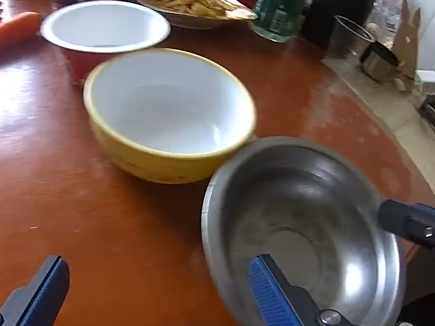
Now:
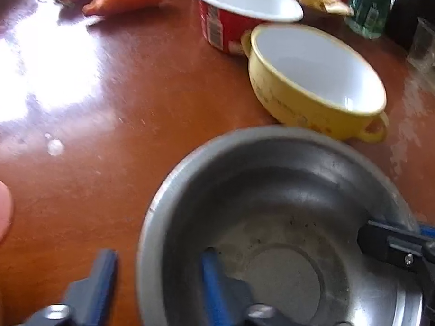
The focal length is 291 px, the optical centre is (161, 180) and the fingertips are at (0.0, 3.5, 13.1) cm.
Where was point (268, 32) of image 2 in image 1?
[117, 67]
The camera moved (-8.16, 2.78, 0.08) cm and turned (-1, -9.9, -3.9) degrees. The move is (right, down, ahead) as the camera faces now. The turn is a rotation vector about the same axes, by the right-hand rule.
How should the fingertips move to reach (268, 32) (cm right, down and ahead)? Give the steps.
Match in image 1: (117, 67)
Lens distortion: too large to triangulate
Estimated depth ~ 19.8 cm
Right of the camera ~ 8.5 cm
Down from the camera ~ -11.8 cm
From the fingertips = (right, down, depth) - fingertips = (8.5, -11.8, 19.8) - (0.0, 3.5, 13.1) = (8.5, -15.3, 6.7) cm
Is that point where the fingertips would close? no
